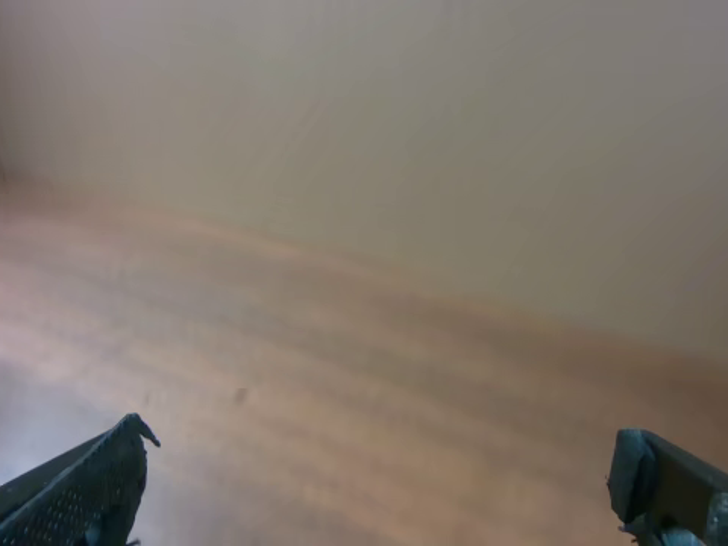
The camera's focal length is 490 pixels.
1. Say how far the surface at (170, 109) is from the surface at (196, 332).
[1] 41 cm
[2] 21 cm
1
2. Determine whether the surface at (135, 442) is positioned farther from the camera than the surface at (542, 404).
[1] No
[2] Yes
1
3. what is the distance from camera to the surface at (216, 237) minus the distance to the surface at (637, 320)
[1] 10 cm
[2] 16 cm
2
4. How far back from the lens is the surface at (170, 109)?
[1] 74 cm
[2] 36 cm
1
